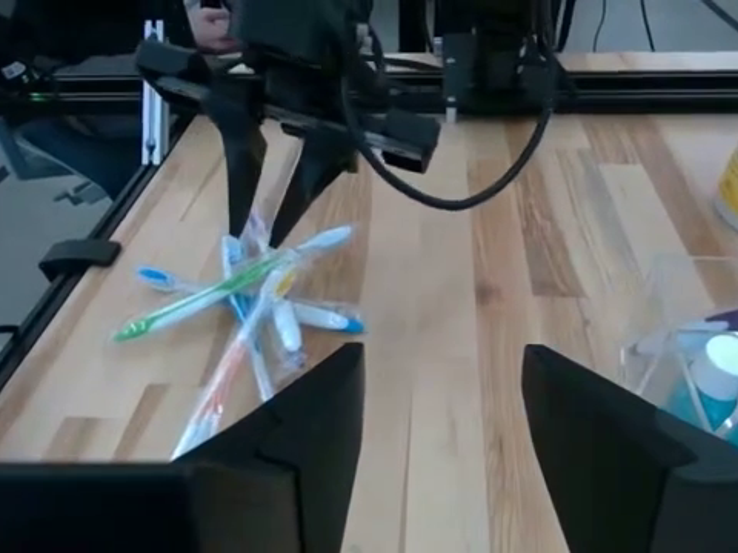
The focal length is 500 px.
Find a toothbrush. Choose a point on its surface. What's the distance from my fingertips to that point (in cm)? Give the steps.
Where the fingertips would meet: at (445, 362), depth ≈ 10.9 cm
Toothbrush: at (326, 240), depth ≈ 39.6 cm
Forward = object depth - fingertip depth = 39.6 - 10.9 = 28.7 cm
Right of the fingertips ≈ -6.6 cm
Down from the fingertips ≈ -4.8 cm
Total distance = √(forward² + right² + down²) = √(28.7² + (-6.6)² + (-4.8)²) = 29.8 cm
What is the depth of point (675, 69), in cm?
60.8
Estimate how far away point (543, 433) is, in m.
0.093
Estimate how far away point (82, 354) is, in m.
0.352
